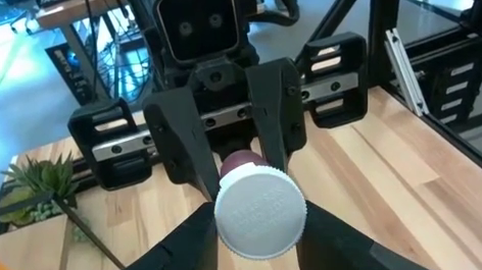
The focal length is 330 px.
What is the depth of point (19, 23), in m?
3.82
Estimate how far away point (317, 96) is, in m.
0.20
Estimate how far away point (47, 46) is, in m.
2.27
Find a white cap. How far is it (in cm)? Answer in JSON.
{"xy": [259, 208], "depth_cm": 9.0}
